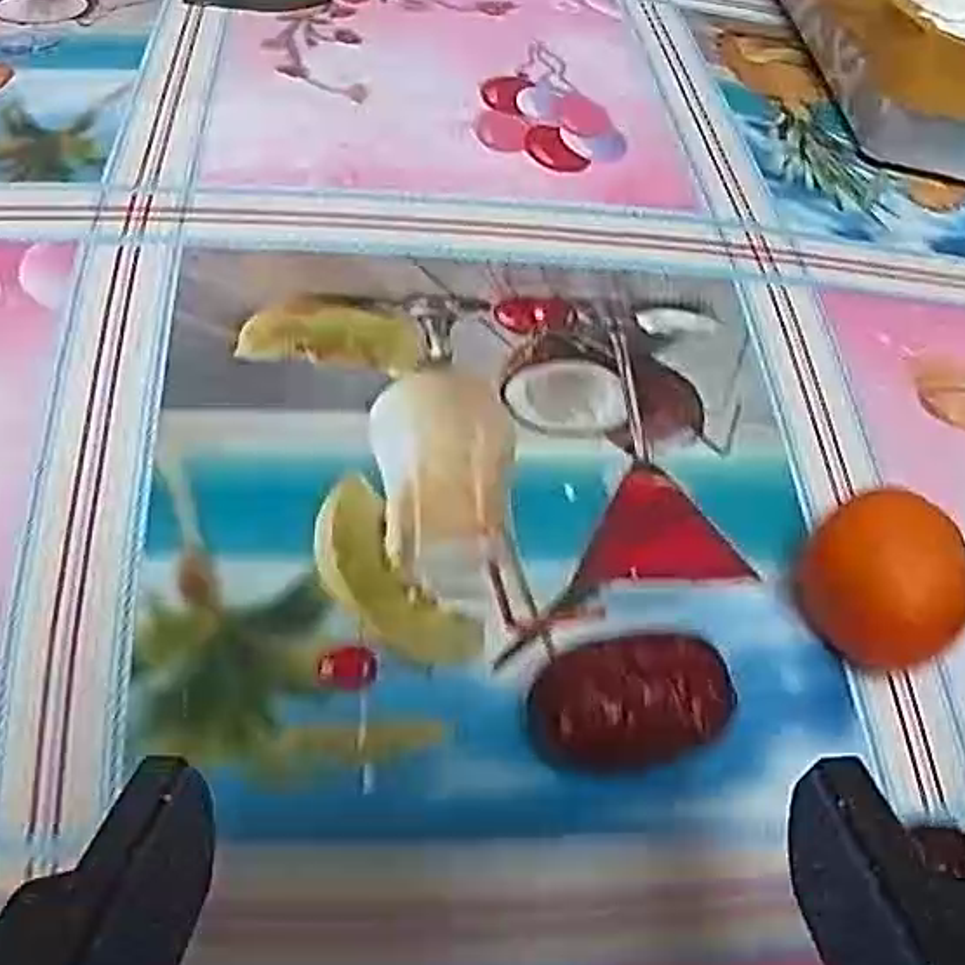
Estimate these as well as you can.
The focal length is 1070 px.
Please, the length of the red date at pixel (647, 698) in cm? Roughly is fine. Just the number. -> 3
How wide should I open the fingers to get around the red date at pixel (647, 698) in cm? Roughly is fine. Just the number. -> 2
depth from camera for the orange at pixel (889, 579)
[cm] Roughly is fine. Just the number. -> 17
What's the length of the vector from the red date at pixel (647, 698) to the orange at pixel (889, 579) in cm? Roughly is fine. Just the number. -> 5
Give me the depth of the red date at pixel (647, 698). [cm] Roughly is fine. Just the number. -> 16
